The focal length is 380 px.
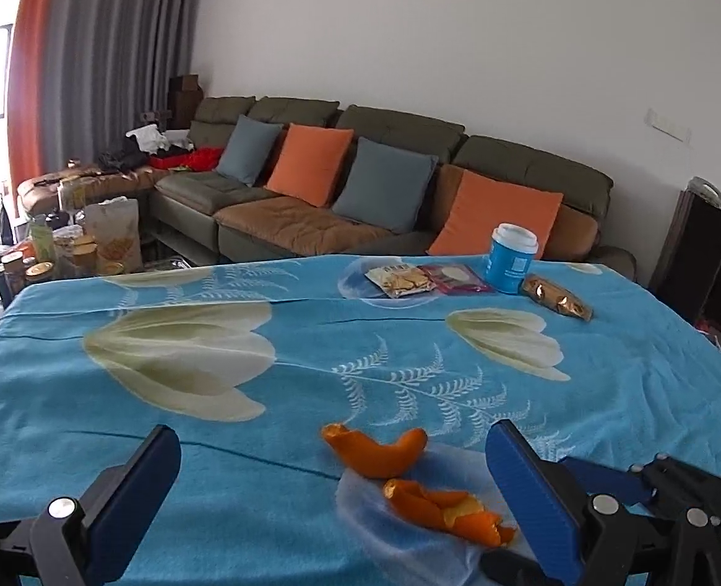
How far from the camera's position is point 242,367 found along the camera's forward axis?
0.258 m

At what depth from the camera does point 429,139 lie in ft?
5.739

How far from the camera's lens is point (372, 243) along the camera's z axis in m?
1.464

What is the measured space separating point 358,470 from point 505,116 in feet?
6.304

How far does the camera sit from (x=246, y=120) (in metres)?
2.212

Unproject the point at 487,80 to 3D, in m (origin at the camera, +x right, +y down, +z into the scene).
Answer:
(0.667, -1.094, 1.665)

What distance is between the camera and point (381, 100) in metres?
2.080

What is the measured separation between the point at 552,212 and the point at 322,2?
214.3 cm

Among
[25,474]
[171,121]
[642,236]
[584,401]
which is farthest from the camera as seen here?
[171,121]

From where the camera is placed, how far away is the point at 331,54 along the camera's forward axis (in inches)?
86.31

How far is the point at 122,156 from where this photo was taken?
2208 millimetres

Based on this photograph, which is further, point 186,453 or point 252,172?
point 252,172

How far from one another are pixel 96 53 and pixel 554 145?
3.780 meters

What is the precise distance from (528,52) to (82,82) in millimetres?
3584

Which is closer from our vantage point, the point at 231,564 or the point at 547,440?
the point at 231,564

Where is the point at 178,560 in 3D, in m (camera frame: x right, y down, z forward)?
(-0.082, 0.122, 0.128)

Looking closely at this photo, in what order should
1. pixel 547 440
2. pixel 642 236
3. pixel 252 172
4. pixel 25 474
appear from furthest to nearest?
pixel 252 172 > pixel 642 236 > pixel 547 440 > pixel 25 474

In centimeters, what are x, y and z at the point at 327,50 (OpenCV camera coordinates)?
(-18.9, -165.2, 220.2)

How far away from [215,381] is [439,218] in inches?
58.97

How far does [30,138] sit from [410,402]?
151.23 inches

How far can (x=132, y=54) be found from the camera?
2.690m

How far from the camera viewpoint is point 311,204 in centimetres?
190.0

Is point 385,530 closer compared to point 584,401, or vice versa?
point 385,530
